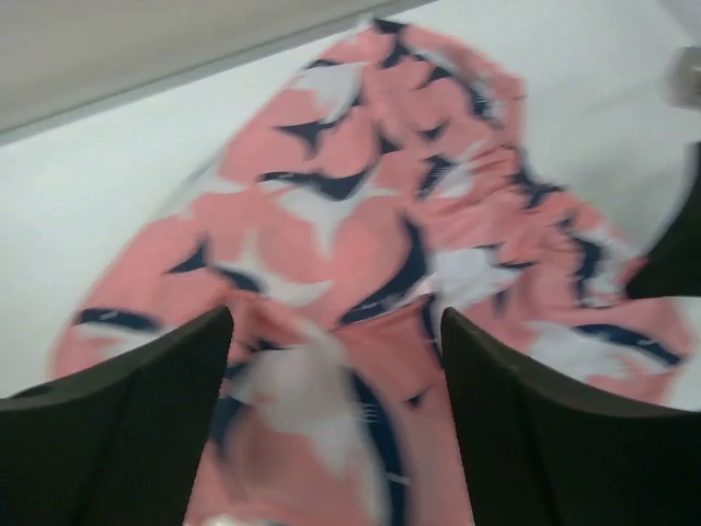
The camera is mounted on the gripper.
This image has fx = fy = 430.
**how far between the surface at (487, 427) and the surface at (145, 299)
[centimeters]**
28.8

**the surface at (472, 106) vs the surface at (145, 299), which is further away**
surface at (472, 106)

**camera to the surface at (98, 93) distance pls
[centimeters]**
40.6

**Say the depth of the surface at (288, 175). [centimeters]**
38.0

